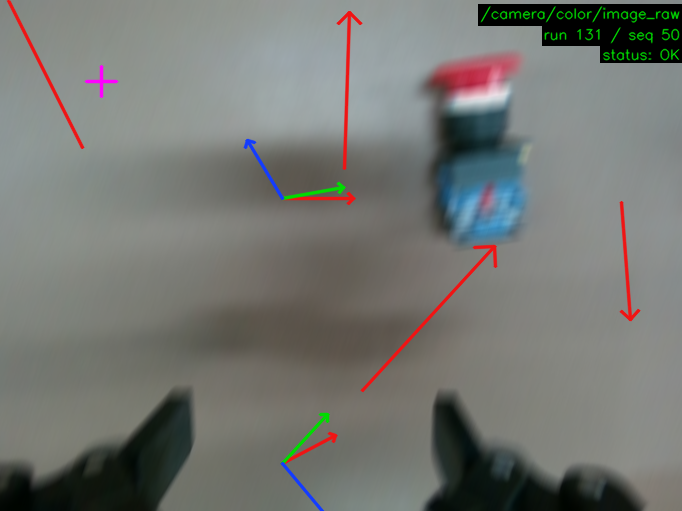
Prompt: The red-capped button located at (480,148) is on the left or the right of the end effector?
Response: Right.

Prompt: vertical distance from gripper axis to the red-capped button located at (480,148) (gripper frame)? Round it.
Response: 11 centimetres up.

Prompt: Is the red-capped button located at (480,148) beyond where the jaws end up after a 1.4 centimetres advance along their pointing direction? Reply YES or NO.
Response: YES.

